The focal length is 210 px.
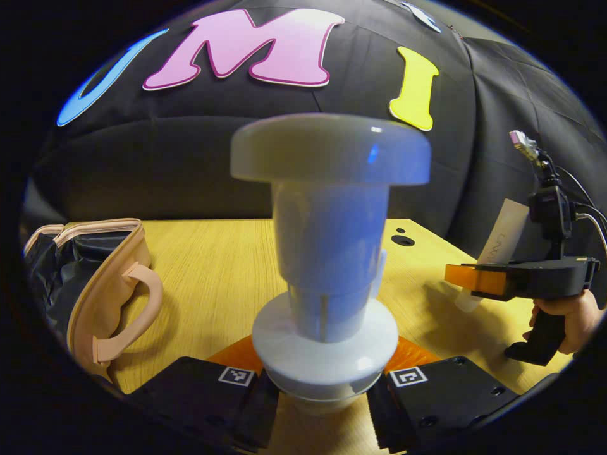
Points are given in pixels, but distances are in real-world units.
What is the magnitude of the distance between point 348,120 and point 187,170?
1.334ft

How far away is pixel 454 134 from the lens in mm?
446

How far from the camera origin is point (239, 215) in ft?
1.476

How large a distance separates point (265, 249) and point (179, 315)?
20.7cm

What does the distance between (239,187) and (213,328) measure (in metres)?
0.309

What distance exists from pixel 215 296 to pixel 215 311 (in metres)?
0.030

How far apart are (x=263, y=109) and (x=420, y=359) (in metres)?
0.429

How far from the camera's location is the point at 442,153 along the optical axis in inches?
18.64

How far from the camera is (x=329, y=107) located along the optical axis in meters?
0.341

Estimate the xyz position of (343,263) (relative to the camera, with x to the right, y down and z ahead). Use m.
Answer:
(0.010, 0.010, 0.050)

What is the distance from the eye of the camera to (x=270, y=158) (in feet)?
0.136

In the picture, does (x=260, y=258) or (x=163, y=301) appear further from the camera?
(x=260, y=258)

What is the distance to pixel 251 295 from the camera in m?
0.256

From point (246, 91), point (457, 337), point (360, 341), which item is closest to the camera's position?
point (360, 341)

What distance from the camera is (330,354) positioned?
0.202 feet

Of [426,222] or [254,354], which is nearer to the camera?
[254,354]

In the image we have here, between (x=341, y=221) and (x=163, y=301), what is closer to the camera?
(x=341, y=221)

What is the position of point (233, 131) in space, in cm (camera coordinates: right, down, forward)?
(-13.5, -19.9, 32.5)

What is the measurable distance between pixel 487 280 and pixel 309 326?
0.245 meters

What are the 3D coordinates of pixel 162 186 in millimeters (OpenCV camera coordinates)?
(-301, -99, 346)

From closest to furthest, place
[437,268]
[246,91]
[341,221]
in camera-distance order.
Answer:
[341,221] < [246,91] < [437,268]

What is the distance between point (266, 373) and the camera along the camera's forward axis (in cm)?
7.4

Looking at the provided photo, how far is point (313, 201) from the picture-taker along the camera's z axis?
1.74 inches
